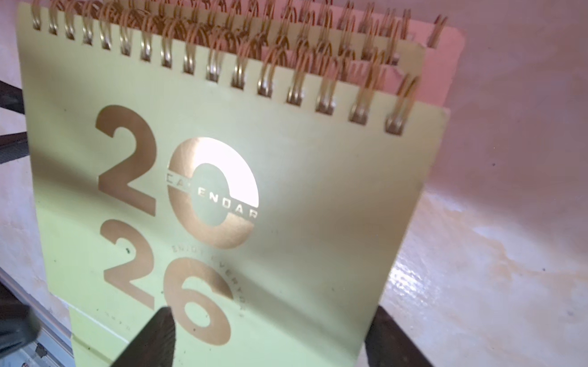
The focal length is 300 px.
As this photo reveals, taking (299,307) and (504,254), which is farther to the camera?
(504,254)

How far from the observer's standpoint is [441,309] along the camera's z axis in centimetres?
15.5

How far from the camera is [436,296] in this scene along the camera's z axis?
0.154 m

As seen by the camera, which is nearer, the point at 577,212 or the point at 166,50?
the point at 166,50

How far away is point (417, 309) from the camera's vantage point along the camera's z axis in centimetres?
15.9

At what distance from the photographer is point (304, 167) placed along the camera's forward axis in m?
0.083

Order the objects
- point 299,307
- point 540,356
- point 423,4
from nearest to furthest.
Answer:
point 299,307, point 423,4, point 540,356

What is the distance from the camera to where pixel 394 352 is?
0.289 ft

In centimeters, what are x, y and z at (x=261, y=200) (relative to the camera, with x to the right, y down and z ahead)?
(-1.0, 0.4, 9.1)

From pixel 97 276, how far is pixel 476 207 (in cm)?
16.6

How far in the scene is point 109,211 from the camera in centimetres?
11.1

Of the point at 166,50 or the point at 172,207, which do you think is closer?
the point at 166,50

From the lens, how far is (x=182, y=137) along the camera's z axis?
9.1 cm

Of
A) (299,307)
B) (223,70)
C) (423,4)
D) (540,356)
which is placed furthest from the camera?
(540,356)

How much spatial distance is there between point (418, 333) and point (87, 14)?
0.189 metres

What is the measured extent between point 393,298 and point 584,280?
7.3cm

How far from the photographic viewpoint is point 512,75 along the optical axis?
0.121 meters

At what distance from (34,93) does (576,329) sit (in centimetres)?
23.2

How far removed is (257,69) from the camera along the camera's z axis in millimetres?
77

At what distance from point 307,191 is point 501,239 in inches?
3.98

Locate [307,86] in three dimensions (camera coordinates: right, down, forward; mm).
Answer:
(3, -23, 75)

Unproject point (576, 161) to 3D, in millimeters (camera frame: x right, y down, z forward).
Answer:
(105, -9, 124)

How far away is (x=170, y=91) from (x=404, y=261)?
0.420 ft
